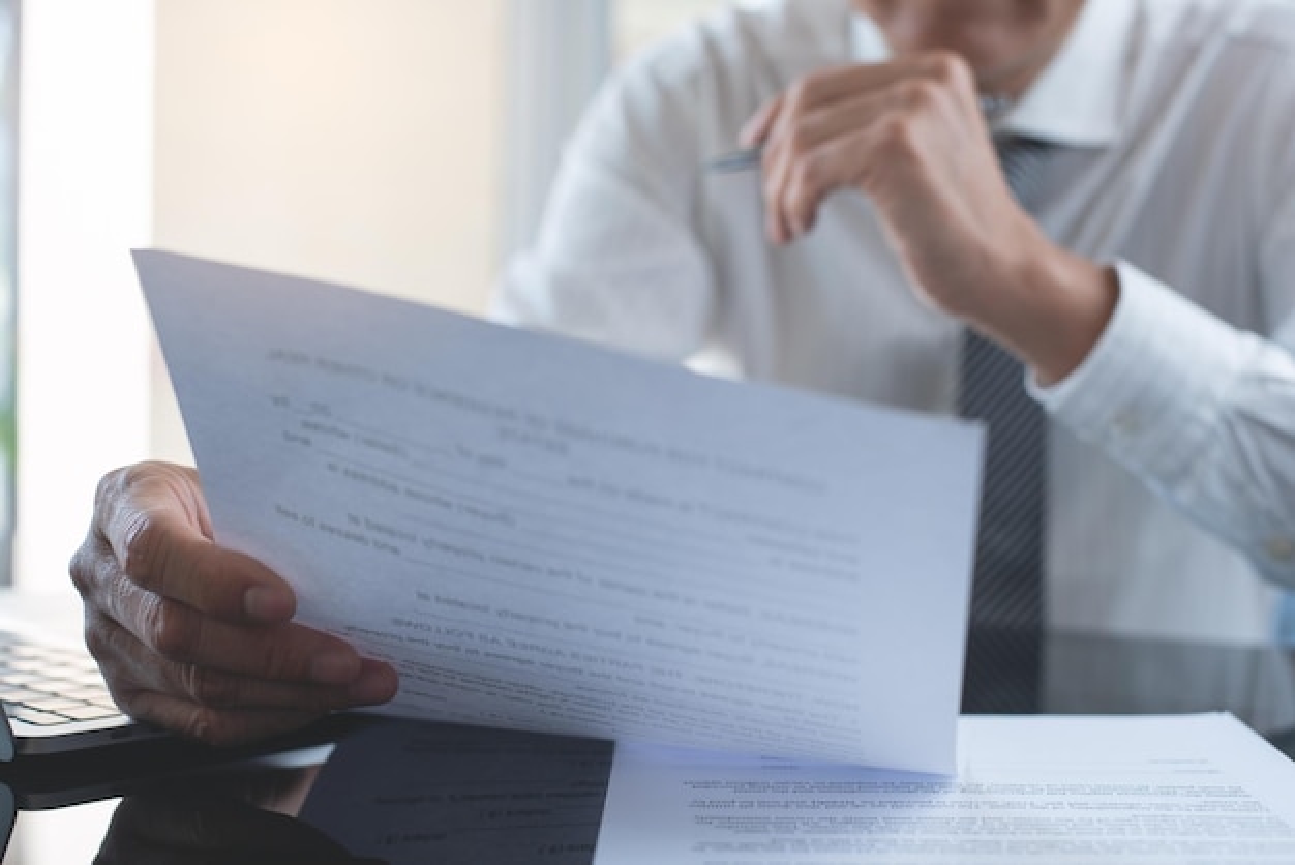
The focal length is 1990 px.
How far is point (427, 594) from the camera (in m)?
0.529
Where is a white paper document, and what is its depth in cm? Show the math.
Location: (584, 520)
Endpoints: (174, 383), (962, 650)
Apparent size = sqrt((962 - 174)**2 + (650 - 383)**2) = 832 px
True size ~ 21.1 cm
Depth = focal length * true size / apparent size = 1990 * 21.1 / 832 = 50.5 cm
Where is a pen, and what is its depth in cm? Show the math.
Location: (756, 154)
Endpoints: (704, 166), (1010, 102)
Apparent size = sqrt((1010 - 704)**2 + (166 - 102)**2) = 313 px
True size ~ 14.3 cm
Depth = focal length * true size / apparent size = 1990 * 14.3 / 313 = 90.9 cm
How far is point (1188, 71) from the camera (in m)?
0.965
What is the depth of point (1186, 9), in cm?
98.3
